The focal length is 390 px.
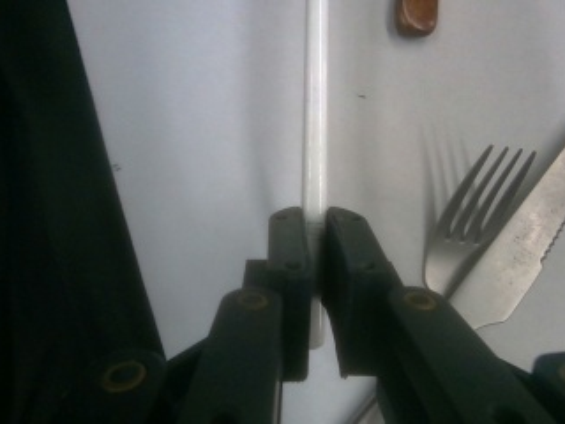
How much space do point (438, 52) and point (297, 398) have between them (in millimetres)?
146

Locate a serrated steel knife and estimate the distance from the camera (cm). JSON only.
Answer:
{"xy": [542, 234], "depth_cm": 14.4}

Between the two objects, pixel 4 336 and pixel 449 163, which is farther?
pixel 4 336

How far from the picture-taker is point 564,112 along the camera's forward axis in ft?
0.502

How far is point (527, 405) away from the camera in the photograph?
47 millimetres

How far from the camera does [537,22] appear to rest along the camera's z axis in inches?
5.95

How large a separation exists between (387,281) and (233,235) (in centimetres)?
8.1

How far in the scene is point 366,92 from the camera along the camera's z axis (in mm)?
148

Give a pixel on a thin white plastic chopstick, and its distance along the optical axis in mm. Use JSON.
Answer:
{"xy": [315, 113], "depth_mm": 102}

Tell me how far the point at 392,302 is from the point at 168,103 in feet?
0.369

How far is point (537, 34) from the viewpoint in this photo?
151 mm

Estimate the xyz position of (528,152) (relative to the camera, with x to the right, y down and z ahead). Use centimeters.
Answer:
(9.8, -2.4, 15.3)

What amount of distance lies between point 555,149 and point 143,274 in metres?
0.169

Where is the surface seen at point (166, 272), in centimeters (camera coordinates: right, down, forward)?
(-4.4, 2.3, 14.6)

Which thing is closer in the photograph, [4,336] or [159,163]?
[159,163]

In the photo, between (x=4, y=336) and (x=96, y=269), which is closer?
(x=96, y=269)

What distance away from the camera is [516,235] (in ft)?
0.476

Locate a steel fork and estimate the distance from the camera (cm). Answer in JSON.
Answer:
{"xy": [472, 227], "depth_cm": 15.1}

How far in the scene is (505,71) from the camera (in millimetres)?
151

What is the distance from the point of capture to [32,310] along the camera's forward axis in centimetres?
17.3
